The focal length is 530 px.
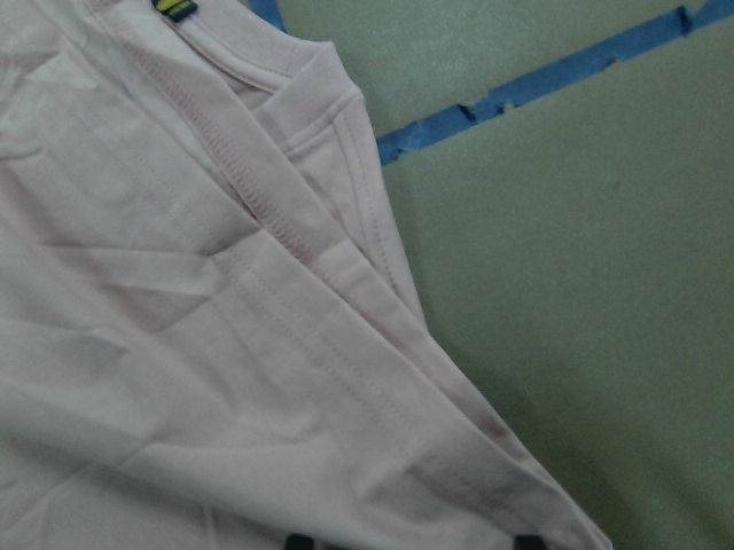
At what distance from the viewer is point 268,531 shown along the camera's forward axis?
0.15 m

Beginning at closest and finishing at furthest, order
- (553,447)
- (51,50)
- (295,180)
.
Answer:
1. (553,447)
2. (295,180)
3. (51,50)

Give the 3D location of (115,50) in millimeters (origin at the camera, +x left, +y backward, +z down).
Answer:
(93, -194, -81)

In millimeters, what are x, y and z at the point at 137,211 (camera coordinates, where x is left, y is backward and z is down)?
(79, -181, -21)

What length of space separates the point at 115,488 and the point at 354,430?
78mm

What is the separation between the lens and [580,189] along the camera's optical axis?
168 mm

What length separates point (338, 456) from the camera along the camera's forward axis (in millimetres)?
155

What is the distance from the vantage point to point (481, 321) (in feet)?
0.54

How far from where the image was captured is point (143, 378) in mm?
166

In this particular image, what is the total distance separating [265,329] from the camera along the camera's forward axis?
0.552 feet

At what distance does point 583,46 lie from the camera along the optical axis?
0.18m

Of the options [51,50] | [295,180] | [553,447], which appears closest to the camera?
[553,447]

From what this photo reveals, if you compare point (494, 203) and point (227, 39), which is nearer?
point (494, 203)

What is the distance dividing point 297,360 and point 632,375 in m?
0.10

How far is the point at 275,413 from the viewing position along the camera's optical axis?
16.3 centimetres

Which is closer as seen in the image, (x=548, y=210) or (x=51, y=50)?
(x=548, y=210)

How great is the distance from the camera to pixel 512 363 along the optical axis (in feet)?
0.52

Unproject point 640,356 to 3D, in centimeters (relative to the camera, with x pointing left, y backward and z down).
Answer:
(-8.0, -15.5, 2.5)

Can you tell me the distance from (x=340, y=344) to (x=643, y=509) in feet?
0.32

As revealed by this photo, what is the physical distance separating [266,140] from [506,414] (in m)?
0.12

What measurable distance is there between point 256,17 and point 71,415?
149 millimetres

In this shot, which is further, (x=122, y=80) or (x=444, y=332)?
(x=122, y=80)

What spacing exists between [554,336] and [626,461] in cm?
4.0
